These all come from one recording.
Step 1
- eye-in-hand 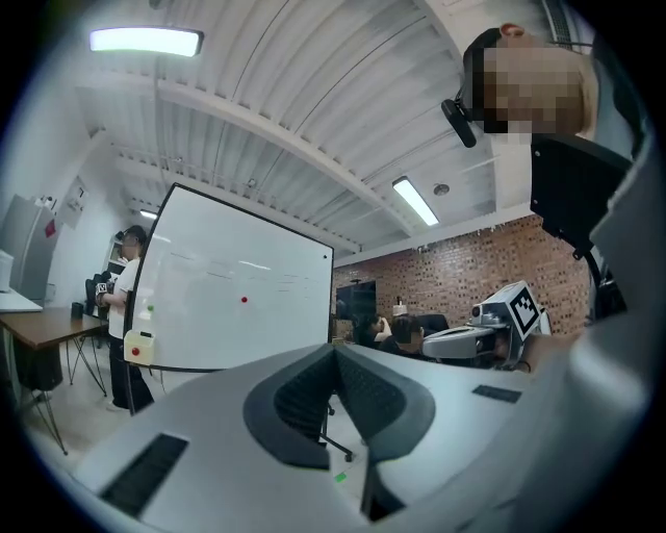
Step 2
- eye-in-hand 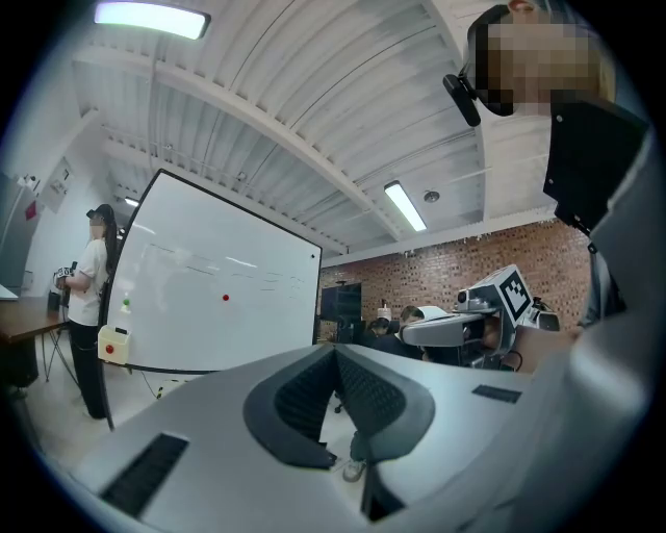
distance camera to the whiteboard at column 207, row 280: 0.68 m
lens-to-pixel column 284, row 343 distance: 0.98 m
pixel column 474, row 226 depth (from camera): 2.58 m
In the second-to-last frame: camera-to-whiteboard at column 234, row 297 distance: 0.79 m
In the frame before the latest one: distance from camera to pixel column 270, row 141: 1.44 m
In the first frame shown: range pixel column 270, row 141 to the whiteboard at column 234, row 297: 1.71 m
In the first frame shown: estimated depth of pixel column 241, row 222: 0.90 m
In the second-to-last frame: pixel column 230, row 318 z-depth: 0.74 m
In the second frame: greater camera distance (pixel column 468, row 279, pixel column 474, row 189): pixel column 468, row 279
